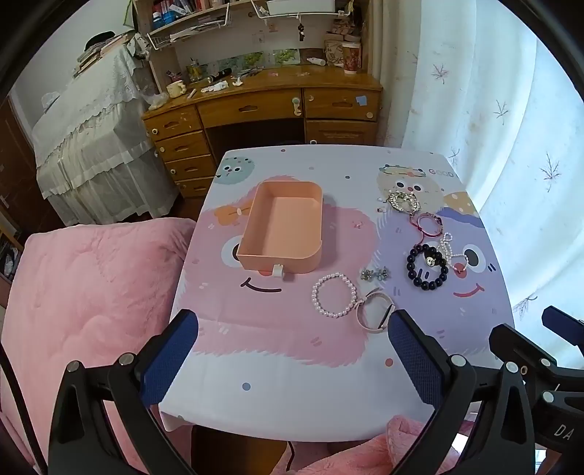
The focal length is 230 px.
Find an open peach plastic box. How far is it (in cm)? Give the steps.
Pixel: (283, 227)
Edges: (245, 227), (321, 228)
Apparent size = √((321 - 245)² + (228 - 227)²) = 76 px
Physical size ≈ 14.1 cm
Depth = focal length × physical size / apparent size = 230 × 14.1 / 76 = 42.7 cm
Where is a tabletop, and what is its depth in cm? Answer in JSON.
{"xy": [277, 380], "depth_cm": 28.5}
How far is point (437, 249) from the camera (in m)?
0.370
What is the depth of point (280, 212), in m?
0.449
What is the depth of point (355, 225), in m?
0.417
